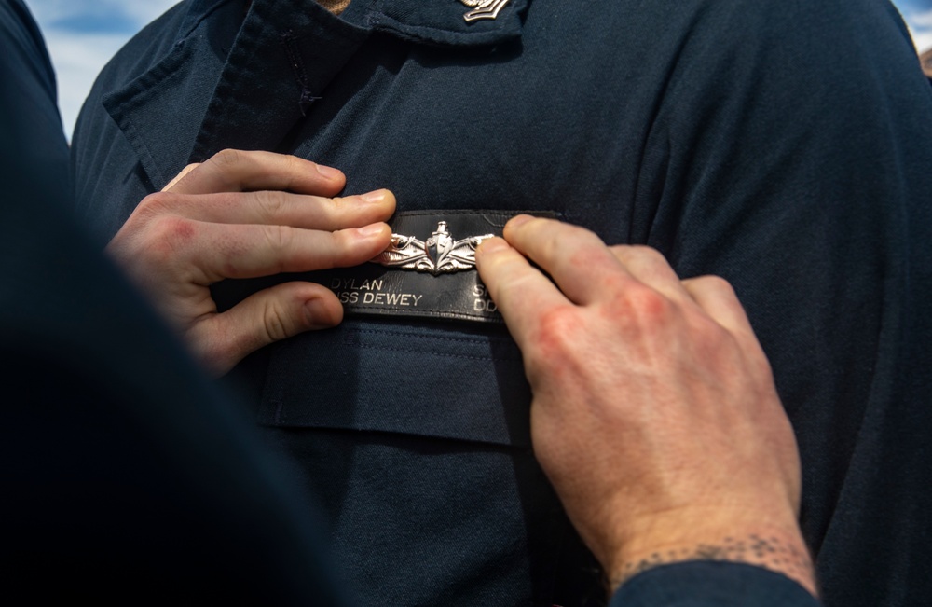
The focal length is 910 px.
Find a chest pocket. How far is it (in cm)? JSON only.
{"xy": [403, 383], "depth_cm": 40.2}
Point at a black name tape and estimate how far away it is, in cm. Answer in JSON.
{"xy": [424, 268], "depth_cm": 39.9}
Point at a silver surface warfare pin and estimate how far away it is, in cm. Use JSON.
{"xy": [431, 252], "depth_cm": 39.8}
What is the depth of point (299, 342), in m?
0.42
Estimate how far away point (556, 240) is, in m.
0.36
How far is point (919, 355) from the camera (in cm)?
35.0
